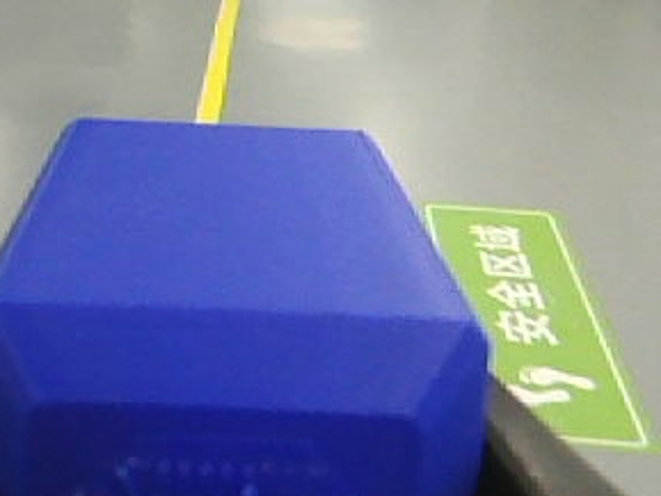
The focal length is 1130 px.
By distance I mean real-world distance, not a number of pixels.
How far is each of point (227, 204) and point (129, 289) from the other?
0.067ft

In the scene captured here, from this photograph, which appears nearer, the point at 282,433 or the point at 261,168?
the point at 282,433

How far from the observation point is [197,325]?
0.105m

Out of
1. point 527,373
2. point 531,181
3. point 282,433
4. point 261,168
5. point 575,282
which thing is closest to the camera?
point 282,433

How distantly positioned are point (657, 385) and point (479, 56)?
1551mm

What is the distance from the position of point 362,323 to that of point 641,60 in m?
3.399

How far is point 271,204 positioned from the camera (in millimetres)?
121

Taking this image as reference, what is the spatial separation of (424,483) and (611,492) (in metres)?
0.020

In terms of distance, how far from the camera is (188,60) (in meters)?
3.035

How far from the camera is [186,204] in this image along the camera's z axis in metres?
0.121

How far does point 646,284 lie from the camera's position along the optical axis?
2.200 m

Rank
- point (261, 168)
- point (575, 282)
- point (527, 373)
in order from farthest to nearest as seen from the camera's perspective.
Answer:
point (575, 282) → point (527, 373) → point (261, 168)

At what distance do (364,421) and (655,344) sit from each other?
202.1cm

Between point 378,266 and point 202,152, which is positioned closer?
point 378,266

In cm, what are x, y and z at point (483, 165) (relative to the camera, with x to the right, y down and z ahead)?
(34.7, -18.8, 261.1)

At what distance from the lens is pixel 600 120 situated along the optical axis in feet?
9.529

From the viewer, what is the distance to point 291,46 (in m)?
3.214

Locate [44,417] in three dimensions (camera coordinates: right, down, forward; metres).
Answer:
(-0.024, 0.014, 0.094)

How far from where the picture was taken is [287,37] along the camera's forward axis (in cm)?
327.0

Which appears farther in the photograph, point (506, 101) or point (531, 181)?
point (506, 101)

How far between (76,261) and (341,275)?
0.081 ft

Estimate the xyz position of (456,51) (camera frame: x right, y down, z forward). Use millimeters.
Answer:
(363, -568, 3288)

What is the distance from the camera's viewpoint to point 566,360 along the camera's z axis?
6.405 ft
